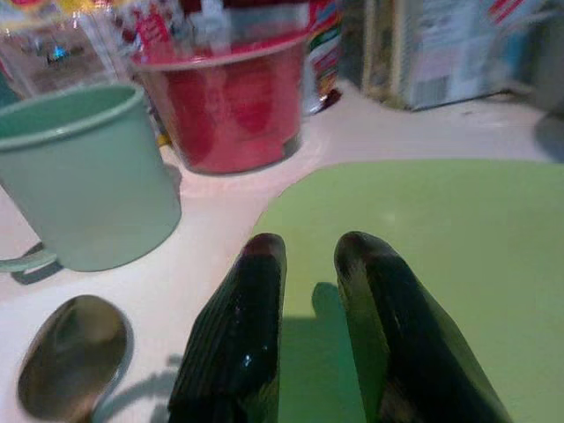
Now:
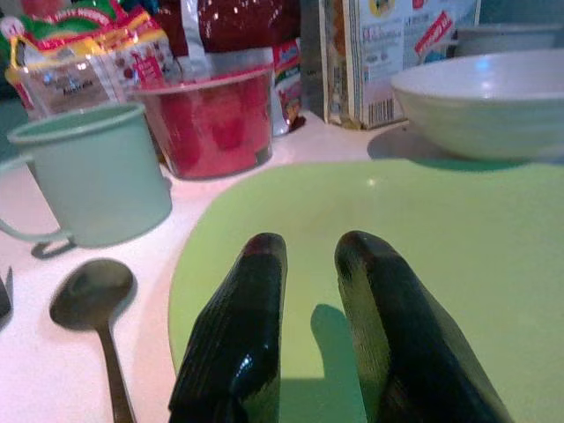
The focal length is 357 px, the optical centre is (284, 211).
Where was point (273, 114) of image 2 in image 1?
[304, 90]
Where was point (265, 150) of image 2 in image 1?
[294, 138]
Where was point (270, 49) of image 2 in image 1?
[303, 6]
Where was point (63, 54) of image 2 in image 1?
[46, 10]
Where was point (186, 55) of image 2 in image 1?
[199, 11]
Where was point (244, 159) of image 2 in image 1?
[269, 151]
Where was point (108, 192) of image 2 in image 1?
[98, 208]
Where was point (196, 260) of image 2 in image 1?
hidden
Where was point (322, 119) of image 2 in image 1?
[360, 91]
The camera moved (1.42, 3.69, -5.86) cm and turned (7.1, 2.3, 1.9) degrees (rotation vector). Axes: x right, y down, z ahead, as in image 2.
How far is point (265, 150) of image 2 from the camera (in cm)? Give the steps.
Match in image 1: (294, 138)
Lens distortion: small
Corrected for the turn = (294, 138) rotated by (-7.1, -2.3, -1.9) degrees = (278, 183)
Shift in y = 183 - 150 = 33 px
Pixels from centre = 183 - 211 = -28 px
Depth = (focal length * move down - pixels from centre * move ahead) / shift = (357 * 3.69 - (-28) * (-5.86)) / 33 = (1317.33 - 164.08) / 33 = 1153.25 / 33 = 34.9 cm
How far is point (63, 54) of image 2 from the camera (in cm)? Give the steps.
Match in image 1: (46, 10)
Lens distortion: small
Corrected for the turn = (46, 10) rotated by (-7.1, -2.3, -1.9) degrees = (34, 68)
Shift in x = 34 - 63 = -29 px
Pixels from centre = 34 - 284 = -250 px
Depth = (focal length * move right - pixels from centre * move ahead) / shift = (357 * 1.42 - (-250) * (-5.86)) / (-29) = (506.94 - 1465) / (-29) = -958.06 / (-29) = 33.0 cm
